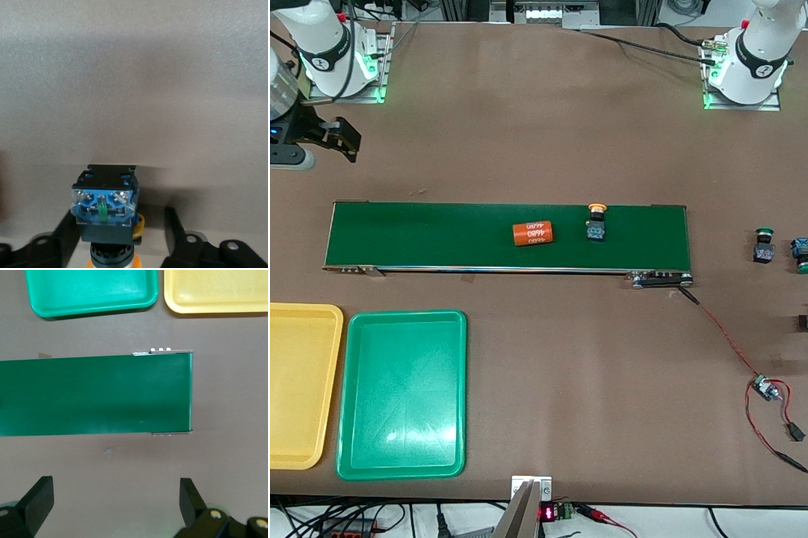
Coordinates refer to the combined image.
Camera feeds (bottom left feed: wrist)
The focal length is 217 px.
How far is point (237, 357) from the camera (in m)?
0.455
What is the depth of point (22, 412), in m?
0.416
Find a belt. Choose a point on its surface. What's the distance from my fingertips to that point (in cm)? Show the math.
Where the fingertips would meet: pixel (118, 483), depth ~ 16.4 cm
Belt: pixel (70, 395), depth ~ 40.7 cm
Ahead = object depth - fingertip depth = 40.7 - 16.4 = 24.3 cm
Right of the fingertips ~ -10.7 cm
Down from the fingertips ~ -7.8 cm
Straight-line distance = sqrt(ahead**2 + right**2 + down**2) = sqrt(24.3**2 + (-10.7)**2 + (-7.8)**2) = 27.7 cm
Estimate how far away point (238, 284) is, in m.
0.427
